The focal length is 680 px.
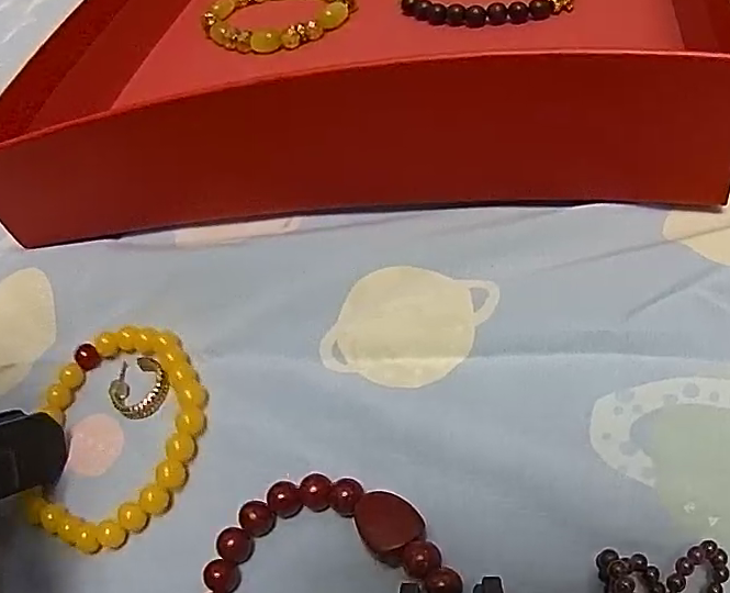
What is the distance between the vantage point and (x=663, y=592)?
0.110 metres

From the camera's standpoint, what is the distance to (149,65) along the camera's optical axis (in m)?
0.302

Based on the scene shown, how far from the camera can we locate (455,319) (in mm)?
164

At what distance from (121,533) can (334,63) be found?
18.5cm

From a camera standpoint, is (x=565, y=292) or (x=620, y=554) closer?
(x=620, y=554)

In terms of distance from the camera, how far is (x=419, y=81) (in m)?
0.155

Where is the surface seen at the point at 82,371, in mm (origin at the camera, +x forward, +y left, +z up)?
(191, 85, -19)

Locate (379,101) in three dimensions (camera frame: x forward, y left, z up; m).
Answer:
(0.162, -0.003, 0.048)

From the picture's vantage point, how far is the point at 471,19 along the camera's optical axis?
24.4cm

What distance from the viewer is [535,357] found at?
0.501ft

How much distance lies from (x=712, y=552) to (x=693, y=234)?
0.083 meters

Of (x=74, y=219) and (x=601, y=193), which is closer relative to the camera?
(x=601, y=193)

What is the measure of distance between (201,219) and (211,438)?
75 millimetres

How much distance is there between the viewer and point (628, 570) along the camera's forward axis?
11.4 centimetres

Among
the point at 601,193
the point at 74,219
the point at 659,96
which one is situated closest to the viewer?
the point at 659,96

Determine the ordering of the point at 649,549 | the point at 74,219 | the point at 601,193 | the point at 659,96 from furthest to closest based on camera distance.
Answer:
the point at 74,219 → the point at 601,193 → the point at 659,96 → the point at 649,549

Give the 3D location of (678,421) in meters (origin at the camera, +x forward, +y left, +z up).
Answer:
(0.134, -0.067, -0.025)

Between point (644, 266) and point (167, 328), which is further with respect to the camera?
point (167, 328)

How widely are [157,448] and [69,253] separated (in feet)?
0.313

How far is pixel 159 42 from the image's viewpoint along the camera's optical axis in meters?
0.316

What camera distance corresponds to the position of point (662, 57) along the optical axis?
0.134 meters

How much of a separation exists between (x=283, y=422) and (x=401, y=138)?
7.6 centimetres

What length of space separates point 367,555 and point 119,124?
13.3 centimetres
